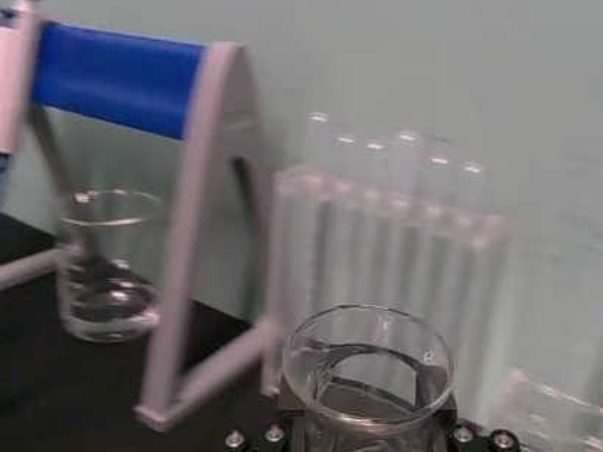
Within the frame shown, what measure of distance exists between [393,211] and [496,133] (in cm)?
9.0

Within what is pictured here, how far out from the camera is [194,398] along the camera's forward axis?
45.3cm

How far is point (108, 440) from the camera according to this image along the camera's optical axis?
1.377ft

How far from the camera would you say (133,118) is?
0.44 m

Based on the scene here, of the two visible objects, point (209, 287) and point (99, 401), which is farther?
point (209, 287)

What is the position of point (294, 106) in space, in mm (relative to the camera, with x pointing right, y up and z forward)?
(-5, 99, 481)

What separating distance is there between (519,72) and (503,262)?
0.13 m

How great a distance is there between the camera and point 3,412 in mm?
439

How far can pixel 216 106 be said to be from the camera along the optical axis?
39.3cm

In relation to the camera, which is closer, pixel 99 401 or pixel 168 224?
pixel 99 401

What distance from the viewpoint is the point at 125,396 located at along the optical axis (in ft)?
1.52

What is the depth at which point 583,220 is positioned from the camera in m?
0.37

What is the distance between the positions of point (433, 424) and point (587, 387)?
0.31m

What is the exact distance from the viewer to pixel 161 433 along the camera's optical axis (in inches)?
16.91

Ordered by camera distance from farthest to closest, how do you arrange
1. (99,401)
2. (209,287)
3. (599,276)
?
(209,287)
(99,401)
(599,276)

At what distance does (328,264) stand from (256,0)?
0.23m

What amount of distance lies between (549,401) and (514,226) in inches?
5.01

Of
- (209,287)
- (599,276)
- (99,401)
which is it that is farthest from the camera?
(209,287)

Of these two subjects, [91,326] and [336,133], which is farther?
[91,326]

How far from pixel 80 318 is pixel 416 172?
33.4cm

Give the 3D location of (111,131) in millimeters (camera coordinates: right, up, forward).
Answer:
(-205, 102, 634)

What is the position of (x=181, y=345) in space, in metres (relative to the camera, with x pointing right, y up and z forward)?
(-0.086, -0.086, 0.428)

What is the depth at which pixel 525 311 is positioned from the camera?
0.41 m
